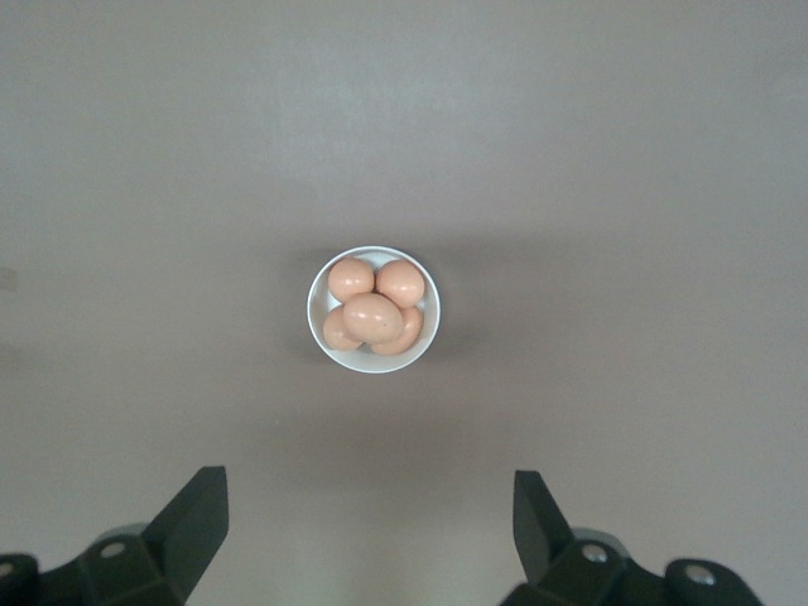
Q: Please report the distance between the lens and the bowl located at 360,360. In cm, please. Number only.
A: 46
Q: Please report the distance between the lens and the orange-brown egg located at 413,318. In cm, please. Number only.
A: 44
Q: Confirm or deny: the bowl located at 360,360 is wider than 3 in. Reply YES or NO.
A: YES.
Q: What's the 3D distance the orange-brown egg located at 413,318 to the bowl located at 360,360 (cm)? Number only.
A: 6
